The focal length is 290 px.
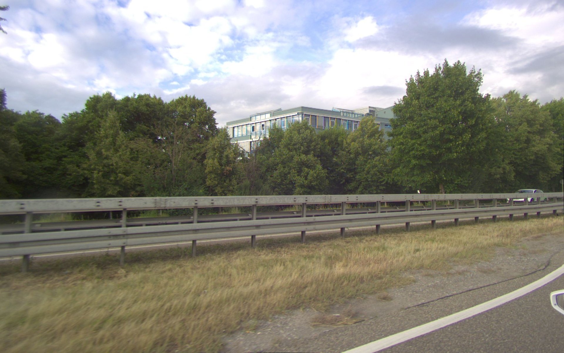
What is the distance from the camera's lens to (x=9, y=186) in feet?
72.8

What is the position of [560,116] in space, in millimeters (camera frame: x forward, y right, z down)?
(40464, 38708, -8302)

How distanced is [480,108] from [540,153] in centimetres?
1286

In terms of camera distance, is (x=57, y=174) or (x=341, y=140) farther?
(x=341, y=140)

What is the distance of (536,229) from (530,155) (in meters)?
34.1

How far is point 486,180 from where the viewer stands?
3641cm

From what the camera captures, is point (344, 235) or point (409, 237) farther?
point (344, 235)

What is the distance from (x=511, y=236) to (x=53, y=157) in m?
32.1

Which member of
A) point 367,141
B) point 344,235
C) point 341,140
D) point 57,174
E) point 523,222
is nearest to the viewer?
point 344,235

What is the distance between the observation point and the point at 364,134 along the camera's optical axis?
3694 centimetres

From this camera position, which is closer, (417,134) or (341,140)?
(417,134)

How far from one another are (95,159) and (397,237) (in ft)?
84.6

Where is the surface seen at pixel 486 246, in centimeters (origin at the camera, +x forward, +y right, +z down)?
(666, 467, 151)

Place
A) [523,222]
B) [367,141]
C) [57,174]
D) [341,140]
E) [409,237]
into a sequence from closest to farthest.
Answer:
[409,237], [523,222], [57,174], [367,141], [341,140]

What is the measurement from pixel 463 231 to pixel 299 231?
4.89 meters

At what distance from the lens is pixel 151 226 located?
5164 millimetres

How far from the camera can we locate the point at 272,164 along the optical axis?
34.8m

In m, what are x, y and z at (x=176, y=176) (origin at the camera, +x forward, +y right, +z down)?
(17.93, -6.66, -0.14)

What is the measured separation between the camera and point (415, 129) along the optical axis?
27.0 metres

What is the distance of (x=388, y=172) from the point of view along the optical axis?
33063 millimetres

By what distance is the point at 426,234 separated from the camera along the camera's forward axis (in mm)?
7577

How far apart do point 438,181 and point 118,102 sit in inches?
1287

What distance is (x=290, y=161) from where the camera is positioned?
3285cm
